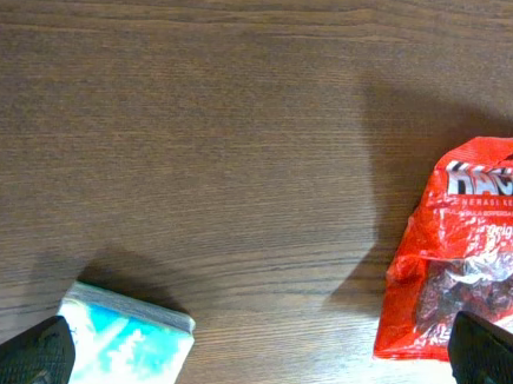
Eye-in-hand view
Query: whats the distance to the red bag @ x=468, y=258 from the gripper fingers
Result: 18.7 cm.
